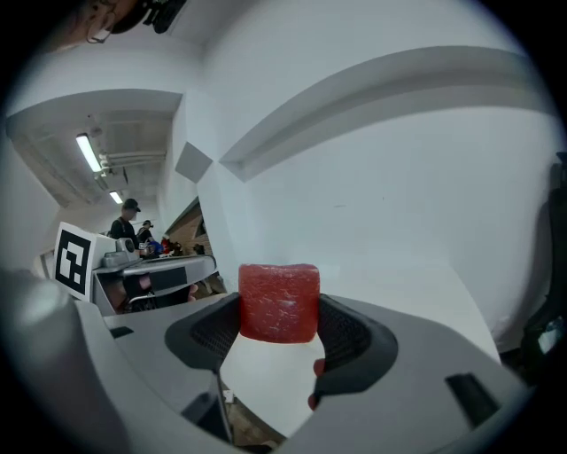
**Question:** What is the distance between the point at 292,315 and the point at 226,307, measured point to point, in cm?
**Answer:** Looks like 4.5 centimetres.

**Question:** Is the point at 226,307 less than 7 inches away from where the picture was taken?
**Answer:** Yep.

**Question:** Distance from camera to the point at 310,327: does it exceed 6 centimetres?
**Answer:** Yep.

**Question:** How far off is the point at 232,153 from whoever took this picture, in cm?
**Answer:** Around 70.6 centimetres.

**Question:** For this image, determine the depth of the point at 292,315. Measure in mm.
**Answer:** It's 83 millimetres away.

